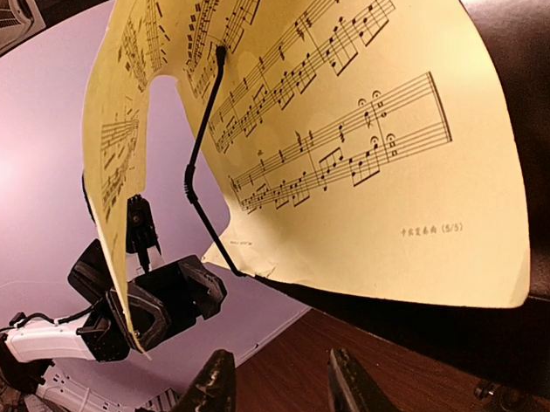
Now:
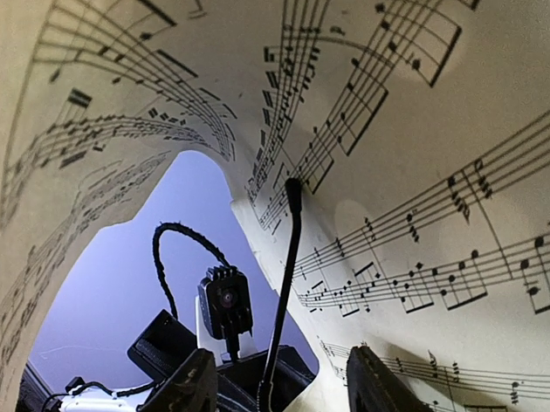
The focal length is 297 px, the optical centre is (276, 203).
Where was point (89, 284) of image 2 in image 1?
[33, 216]
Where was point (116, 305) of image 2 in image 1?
[57, 235]
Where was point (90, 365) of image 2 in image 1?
[32, 300]
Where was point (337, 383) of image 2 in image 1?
[243, 216]
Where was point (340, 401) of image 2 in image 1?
[247, 229]
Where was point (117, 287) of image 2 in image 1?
[59, 217]
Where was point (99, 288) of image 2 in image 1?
[42, 219]
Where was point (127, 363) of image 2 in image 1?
[67, 295]
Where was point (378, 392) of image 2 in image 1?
on the gripper
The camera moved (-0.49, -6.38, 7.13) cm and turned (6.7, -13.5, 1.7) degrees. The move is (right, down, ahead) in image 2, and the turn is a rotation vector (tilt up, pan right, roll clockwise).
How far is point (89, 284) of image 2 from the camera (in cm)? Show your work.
In image 1: (33, 216)
Lens distortion: too large to triangulate
Estimated depth ≈ 51.2 cm
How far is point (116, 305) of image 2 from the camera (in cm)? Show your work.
In image 1: (57, 235)
Lens distortion: too large to triangulate
Estimated depth ≈ 52.6 cm
